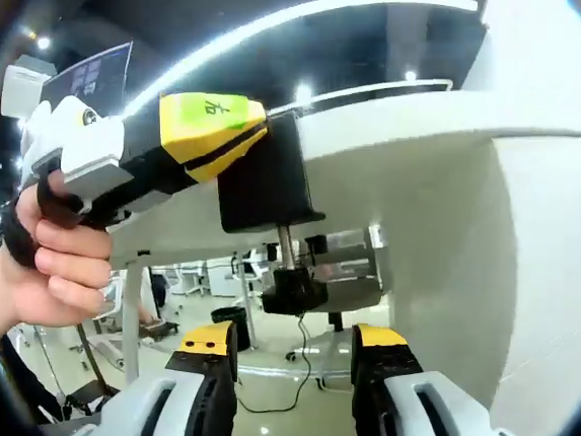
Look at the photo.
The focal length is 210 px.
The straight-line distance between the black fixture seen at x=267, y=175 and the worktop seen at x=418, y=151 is 8.0 centimetres.
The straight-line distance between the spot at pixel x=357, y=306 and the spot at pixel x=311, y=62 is 278.1 centimetres.
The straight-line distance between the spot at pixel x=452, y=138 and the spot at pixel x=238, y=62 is 281.1 centimetres.
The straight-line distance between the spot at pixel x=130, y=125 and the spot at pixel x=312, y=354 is 127.2 centimetres.
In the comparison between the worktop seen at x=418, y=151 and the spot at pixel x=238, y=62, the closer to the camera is the worktop seen at x=418, y=151.
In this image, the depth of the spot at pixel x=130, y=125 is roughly 6.7 centimetres.
